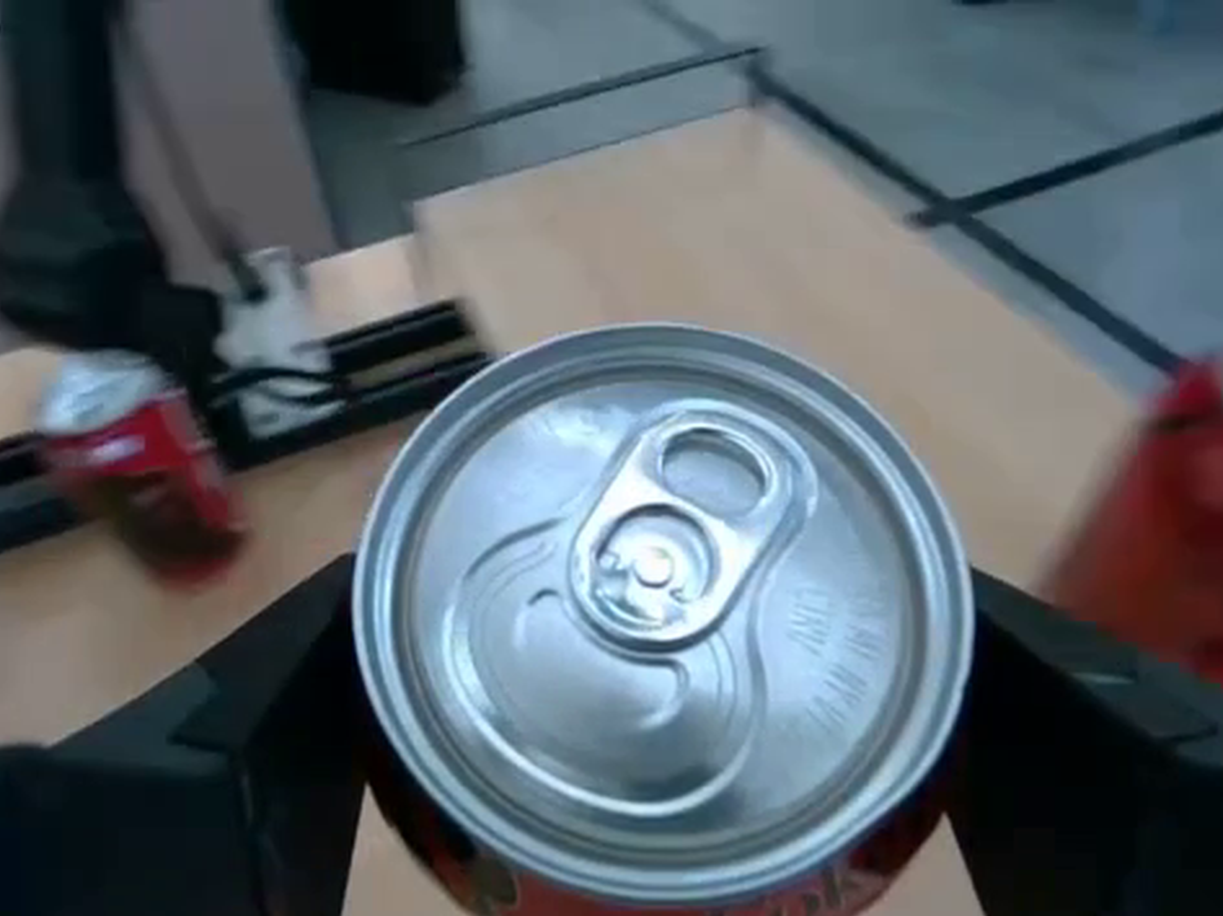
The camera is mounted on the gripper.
Input: Give an estimate of the overall length of the red canned beverage at [130, 454].
Output: 124 millimetres
Input: The red canned beverage at [130, 454] less wide than 200 millimetres? Write 1 for yes and 0 for no.
Output: 1
Input: How far back from the lens is the red canned beverage at [130, 454]?
Output: 389 millimetres
